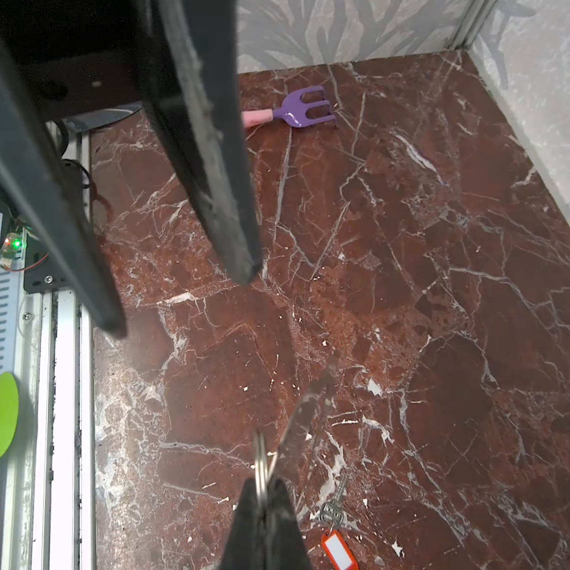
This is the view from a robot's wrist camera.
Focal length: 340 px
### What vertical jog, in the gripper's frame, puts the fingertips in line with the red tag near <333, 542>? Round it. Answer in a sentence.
For the arm to point straight at the red tag near <333, 542>, its up/down shift in gripper coordinates is 11 inches down.

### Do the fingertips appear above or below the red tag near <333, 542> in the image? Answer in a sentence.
The fingertips appear above the red tag near <333, 542> in the image.

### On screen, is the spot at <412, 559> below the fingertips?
Yes.

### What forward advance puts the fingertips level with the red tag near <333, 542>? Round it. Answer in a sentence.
The fingertips would draw even with the red tag near <333, 542> after a forward move of 6 inches.

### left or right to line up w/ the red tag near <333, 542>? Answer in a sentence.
Compared with the jaws, the red tag near <333, 542> is off to the right.

